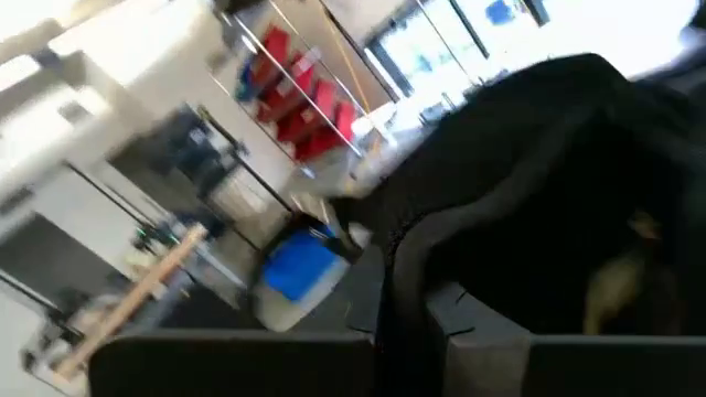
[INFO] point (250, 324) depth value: 298.6 centimeters
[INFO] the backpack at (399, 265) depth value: 8.7 centimeters
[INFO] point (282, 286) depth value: 280.3 centimeters
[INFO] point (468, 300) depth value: 7.0 centimeters
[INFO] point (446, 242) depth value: 9.0 centimeters
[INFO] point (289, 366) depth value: 3.5 centimeters
